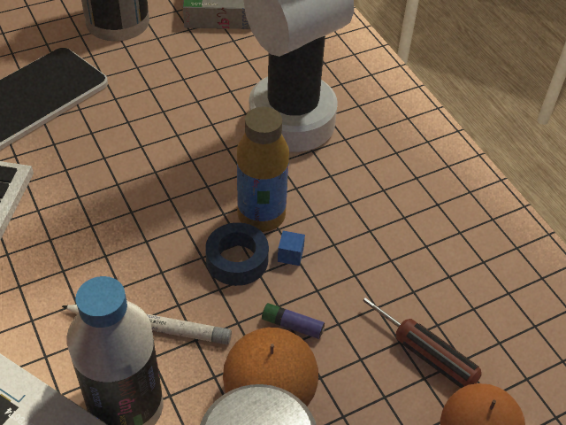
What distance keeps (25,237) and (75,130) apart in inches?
5.32

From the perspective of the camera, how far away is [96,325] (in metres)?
0.52

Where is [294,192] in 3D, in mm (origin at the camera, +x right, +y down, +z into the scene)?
(11, -19, 776)

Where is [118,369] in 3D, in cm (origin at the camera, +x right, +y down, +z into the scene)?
(-10.6, 10.1, 53.9)

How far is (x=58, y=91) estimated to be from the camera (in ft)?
2.76

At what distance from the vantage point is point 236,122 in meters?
0.83

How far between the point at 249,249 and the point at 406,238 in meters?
0.14

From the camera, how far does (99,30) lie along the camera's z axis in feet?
2.96

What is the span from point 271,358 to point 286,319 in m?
0.09

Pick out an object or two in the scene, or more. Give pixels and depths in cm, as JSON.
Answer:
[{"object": "battery", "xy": [293, 320], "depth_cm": 67.0}, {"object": "phone", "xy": [19, 103], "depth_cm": 82.8}, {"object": "screwdriver", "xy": [433, 351], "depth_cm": 64.7}]

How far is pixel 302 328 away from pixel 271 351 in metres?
0.09

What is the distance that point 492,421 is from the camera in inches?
22.54

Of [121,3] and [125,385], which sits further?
[121,3]

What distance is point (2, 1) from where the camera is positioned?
94.5cm

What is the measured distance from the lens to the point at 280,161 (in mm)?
685

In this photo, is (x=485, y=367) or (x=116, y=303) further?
(x=485, y=367)

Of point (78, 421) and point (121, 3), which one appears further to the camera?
point (121, 3)

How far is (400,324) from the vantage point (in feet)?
2.20
